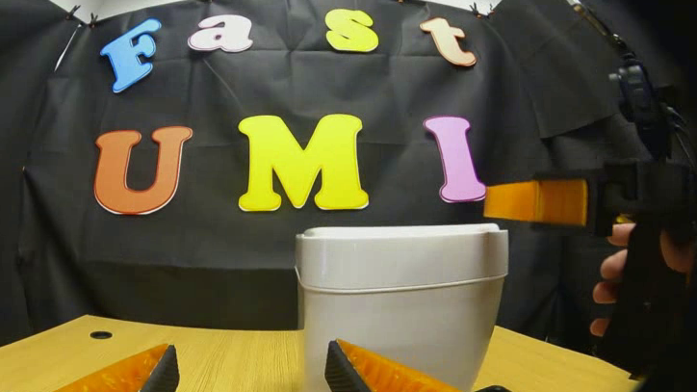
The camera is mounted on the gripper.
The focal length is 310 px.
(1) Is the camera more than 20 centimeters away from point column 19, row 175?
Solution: yes
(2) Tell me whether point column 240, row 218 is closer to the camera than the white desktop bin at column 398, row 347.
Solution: no
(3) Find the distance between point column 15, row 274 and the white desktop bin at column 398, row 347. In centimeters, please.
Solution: Best guess: 95.1 centimeters.
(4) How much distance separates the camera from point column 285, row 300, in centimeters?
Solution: Looks like 69.3 centimeters.
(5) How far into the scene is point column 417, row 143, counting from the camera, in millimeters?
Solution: It's roughly 944 millimeters from the lens.
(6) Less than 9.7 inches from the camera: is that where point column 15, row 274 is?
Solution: no
